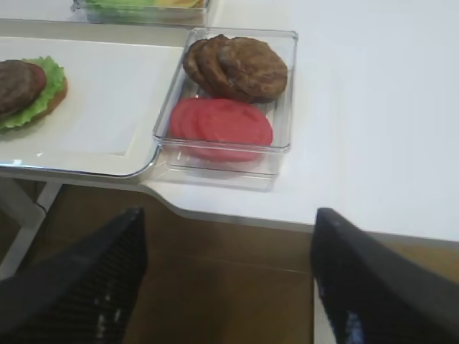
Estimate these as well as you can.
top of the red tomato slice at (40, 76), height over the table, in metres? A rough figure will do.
0.04 m
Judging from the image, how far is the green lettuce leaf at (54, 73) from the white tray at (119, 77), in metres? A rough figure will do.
0.08 m
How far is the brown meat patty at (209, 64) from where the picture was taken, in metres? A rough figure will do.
0.38 m
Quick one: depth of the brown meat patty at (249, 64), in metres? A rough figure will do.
0.39 m
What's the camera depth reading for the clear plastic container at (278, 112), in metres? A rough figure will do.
0.42 m
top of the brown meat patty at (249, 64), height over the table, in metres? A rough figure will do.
0.07 m
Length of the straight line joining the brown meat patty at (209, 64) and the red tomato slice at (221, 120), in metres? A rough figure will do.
0.07 m
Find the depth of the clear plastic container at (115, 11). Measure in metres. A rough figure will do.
0.49 m
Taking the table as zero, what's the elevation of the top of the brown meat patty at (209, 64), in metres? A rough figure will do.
0.07 m
